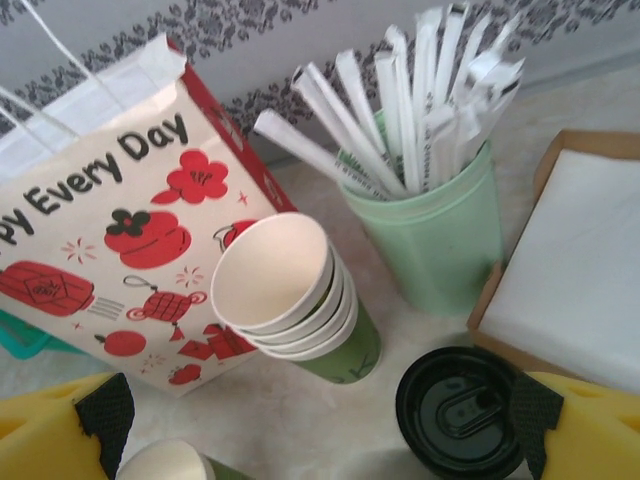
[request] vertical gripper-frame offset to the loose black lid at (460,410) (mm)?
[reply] 160mm down
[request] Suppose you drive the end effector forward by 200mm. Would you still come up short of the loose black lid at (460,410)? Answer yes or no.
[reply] no
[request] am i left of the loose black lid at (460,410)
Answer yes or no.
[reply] yes
